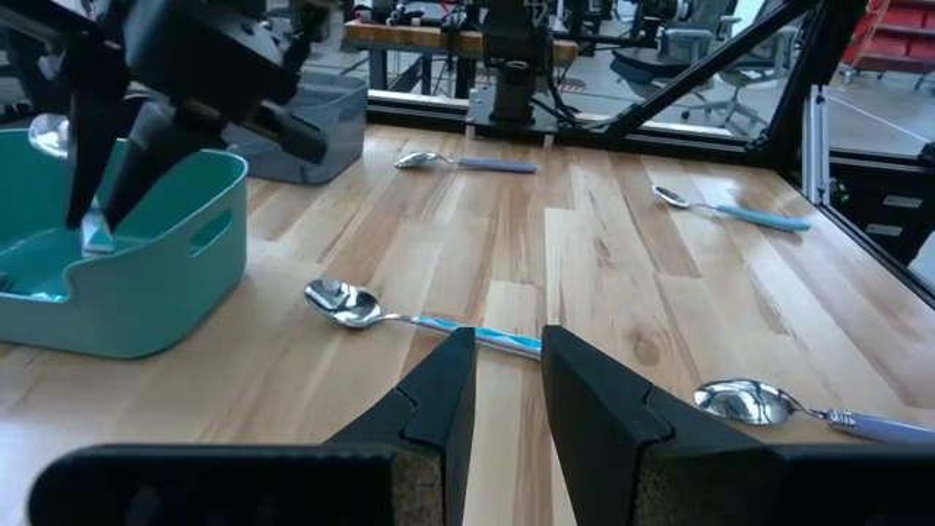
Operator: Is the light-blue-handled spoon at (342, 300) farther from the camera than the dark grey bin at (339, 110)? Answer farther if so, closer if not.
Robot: closer
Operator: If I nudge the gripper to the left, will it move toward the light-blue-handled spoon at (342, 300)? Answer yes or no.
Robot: yes
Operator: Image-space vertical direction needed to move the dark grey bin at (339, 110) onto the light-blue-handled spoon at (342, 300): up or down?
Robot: down
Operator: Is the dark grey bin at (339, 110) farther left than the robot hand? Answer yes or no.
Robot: yes
